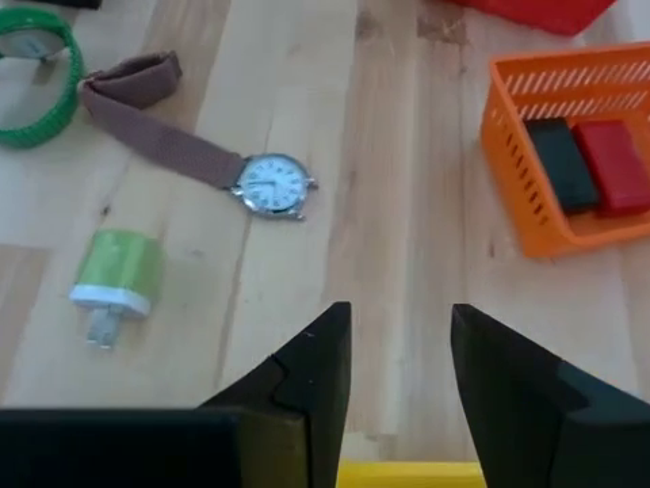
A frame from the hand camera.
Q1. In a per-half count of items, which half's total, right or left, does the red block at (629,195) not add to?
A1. left

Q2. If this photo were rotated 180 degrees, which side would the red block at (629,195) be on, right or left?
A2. left

